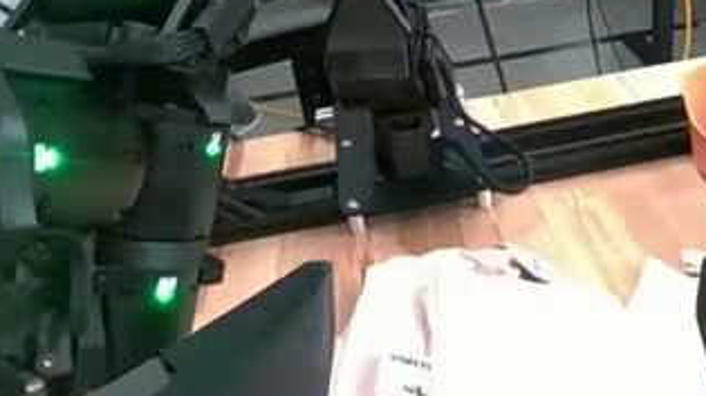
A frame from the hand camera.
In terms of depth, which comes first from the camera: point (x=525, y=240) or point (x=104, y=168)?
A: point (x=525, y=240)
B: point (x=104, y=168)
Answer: B
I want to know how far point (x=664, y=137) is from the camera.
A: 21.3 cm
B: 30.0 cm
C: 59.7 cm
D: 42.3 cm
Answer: C
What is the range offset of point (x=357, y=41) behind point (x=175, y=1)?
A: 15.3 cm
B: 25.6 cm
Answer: B
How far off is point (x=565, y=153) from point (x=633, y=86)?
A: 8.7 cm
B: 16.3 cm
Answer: B
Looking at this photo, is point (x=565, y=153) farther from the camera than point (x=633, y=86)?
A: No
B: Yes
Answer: A
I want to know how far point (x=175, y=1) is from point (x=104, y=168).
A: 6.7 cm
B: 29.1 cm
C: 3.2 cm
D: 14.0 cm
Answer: A
